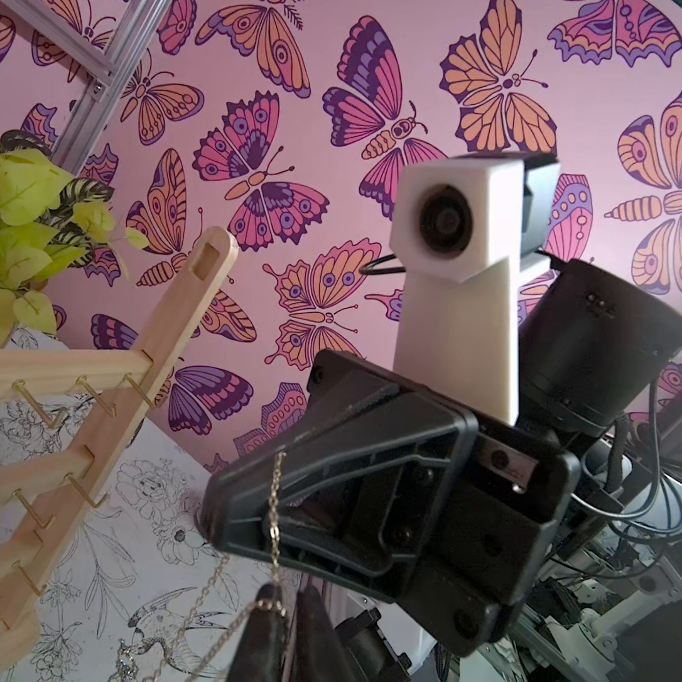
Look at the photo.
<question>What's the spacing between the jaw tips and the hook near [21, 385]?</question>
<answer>18.9 cm</answer>
